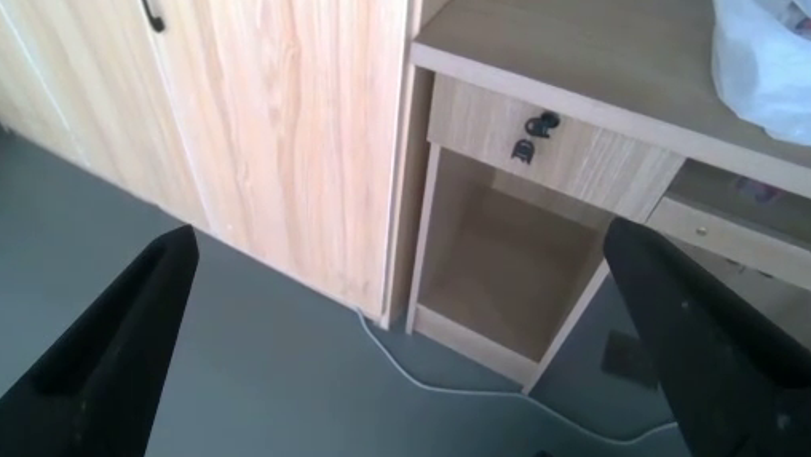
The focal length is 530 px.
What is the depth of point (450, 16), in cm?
64.9
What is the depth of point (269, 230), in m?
1.05
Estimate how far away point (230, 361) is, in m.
1.11
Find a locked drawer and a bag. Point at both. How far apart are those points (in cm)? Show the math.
Locked drawer: at (613, 171), depth ≈ 61.9 cm
Bag: at (773, 82), depth ≈ 50.1 cm
Difference in the image plane ≈ 11.2 cm
Depth difference = 61.9 − 50.1 = 11.8 cm
Straight-line distance = √(difference in the image plane² + depth difference²) = √(11.2² + 11.8²) = 16.3 cm
